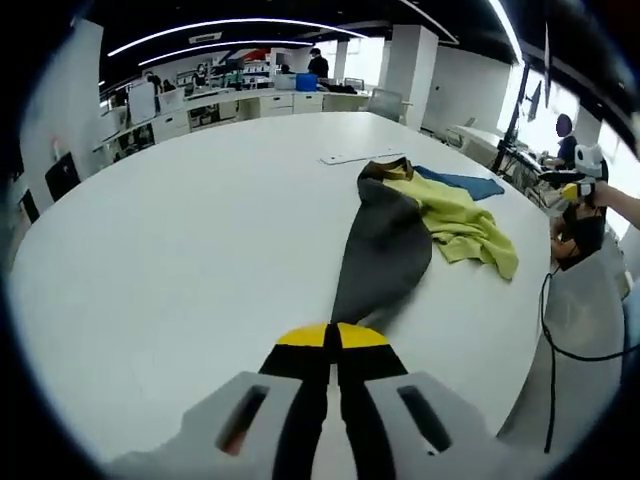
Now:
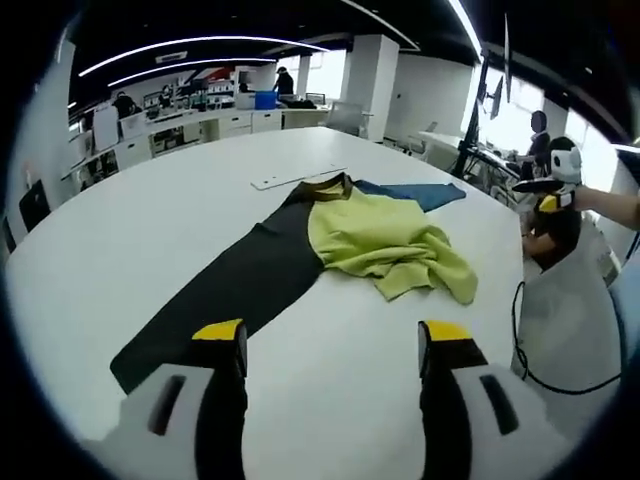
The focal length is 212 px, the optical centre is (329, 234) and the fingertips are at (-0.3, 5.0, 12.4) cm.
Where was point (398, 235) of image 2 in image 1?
[458, 214]
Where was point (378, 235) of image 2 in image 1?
[441, 212]
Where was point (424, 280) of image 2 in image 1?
[477, 254]
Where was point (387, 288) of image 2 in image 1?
[449, 252]
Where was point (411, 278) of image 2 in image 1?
[467, 250]
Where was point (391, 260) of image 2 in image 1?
[452, 232]
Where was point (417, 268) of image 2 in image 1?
[472, 243]
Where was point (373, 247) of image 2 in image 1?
[437, 221]
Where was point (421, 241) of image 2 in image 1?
[476, 222]
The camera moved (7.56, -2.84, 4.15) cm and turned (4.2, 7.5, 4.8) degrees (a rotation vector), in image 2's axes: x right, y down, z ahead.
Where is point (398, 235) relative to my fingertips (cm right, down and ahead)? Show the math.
In image 1: (458, 214)
Lens distortion: too large to triangulate
Depth ≈ 30.0 cm
Right of the camera ≈ 10.1 cm
Down from the camera ≈ 0.2 cm
Offset = (right, down, depth) - fingertips = (10.1, 0.2, 30.0) - (-0.3, 5.0, 12.4) = (10.4, -4.8, 17.6) cm
Would closing now pinch that exact spot? no
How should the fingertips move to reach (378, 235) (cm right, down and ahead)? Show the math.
In image 1: (441, 212)
Lens distortion: too large to triangulate
Depth ≈ 30.3 cm
Right of the camera = (x - centre x) · depth / focal length = (378 - 329) · 30.3 / 212 = 7.0 cm
Down from the camera = (y - centre y) · depth / focal length = (235 - 234) · 30.3 / 212 = 0.1 cm
Offset = (right, down, depth) - fingertips = (7.0, 0.1, 30.3) - (-0.3, 5.0, 12.4) = (7.3, -4.9, 17.9) cm
Would closing now pinch that exact spot? no
